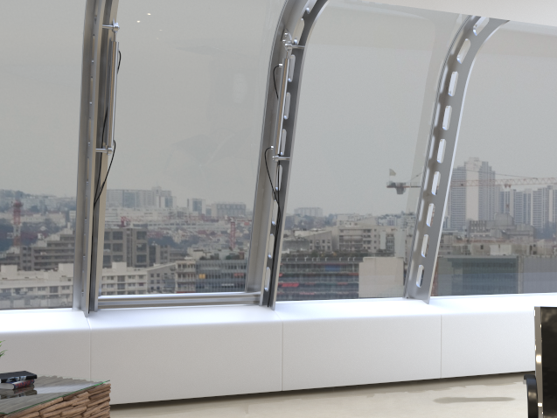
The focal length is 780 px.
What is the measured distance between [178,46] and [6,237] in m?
1.95

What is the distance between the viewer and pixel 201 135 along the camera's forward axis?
623cm

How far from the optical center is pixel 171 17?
584 cm

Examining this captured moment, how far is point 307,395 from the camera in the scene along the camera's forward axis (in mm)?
6380

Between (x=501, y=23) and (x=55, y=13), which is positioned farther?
(x=501, y=23)

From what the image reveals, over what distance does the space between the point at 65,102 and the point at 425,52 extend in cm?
303

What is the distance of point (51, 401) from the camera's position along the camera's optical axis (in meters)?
4.29

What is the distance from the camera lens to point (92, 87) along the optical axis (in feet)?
18.9

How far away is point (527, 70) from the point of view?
281 inches

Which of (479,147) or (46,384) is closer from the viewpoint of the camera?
(46,384)

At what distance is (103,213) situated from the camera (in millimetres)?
6068

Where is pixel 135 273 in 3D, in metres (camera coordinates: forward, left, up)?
(6.33, 1.17, -0.53)

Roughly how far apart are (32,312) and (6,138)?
1.33 meters

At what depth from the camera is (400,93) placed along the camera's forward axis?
6.78 metres

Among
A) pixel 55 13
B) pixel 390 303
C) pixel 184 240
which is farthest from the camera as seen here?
pixel 390 303

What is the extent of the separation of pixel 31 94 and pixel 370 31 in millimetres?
2707

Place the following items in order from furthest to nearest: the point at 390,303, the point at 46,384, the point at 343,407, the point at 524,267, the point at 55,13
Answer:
the point at 524,267 > the point at 390,303 > the point at 343,407 > the point at 55,13 > the point at 46,384

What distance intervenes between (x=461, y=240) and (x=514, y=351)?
1154mm

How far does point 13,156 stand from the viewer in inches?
227

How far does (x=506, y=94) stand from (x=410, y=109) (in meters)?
1.01

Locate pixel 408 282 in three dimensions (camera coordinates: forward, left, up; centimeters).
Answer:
(730, -123, -70)

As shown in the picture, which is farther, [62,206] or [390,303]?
[390,303]

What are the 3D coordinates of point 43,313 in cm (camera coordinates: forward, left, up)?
(591, 179, -80)
